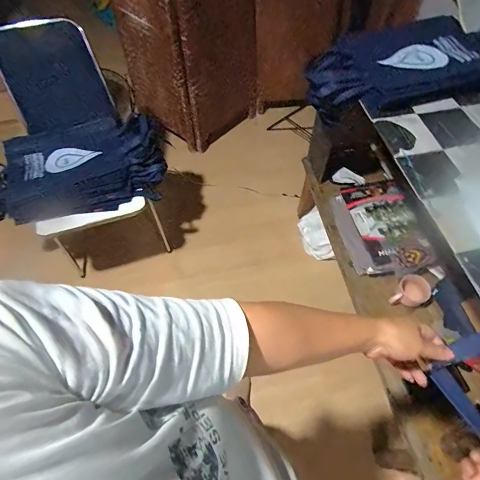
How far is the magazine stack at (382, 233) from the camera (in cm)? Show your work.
Endpoints: (364, 184), (400, 274)
Real size: about 34.8 cm
Apparent size = sqrt((400 - 364)^2 + (274 - 184)^2) = 97 px
Focal length: about 320 px
Depth = focal length * real size / apparent size = 320 * 34.8 / 97 = 114.8 cm
